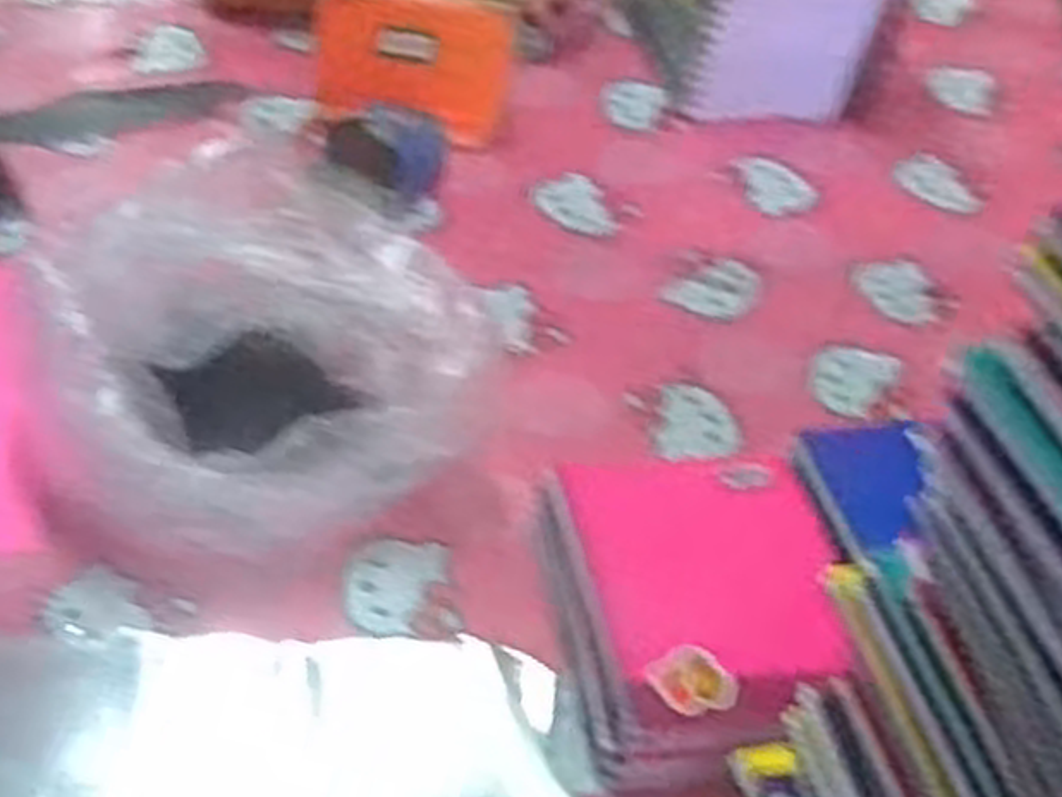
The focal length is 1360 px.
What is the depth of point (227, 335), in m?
0.791
